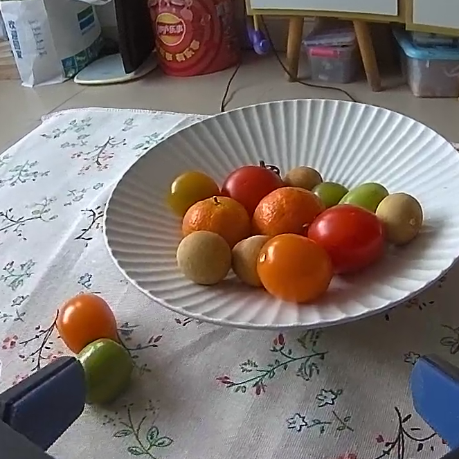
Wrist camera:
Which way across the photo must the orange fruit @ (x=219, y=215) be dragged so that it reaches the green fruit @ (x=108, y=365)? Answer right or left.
Left
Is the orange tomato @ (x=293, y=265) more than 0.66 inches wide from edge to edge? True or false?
True
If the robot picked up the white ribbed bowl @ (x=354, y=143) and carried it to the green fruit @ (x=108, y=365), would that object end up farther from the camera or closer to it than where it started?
Closer
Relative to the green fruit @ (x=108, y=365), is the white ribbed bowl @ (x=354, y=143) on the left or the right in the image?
Right
